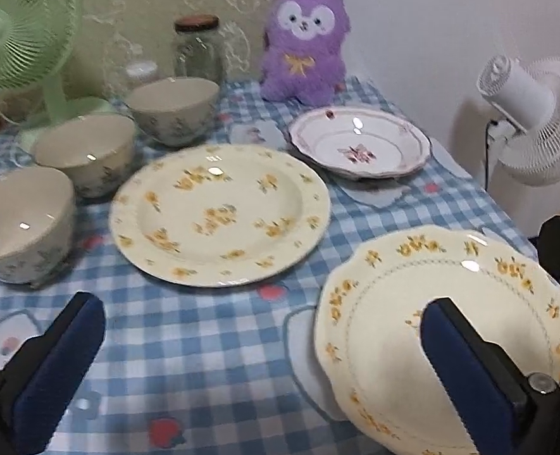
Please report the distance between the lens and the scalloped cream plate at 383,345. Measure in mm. approx. 273 mm
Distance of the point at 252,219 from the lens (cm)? approx. 38.1 cm
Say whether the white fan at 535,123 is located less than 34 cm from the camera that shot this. no
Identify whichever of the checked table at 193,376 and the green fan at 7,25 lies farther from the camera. the green fan
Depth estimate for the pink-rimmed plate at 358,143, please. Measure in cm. approx. 49.9 cm
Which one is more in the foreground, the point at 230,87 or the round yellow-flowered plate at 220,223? the round yellow-flowered plate at 220,223
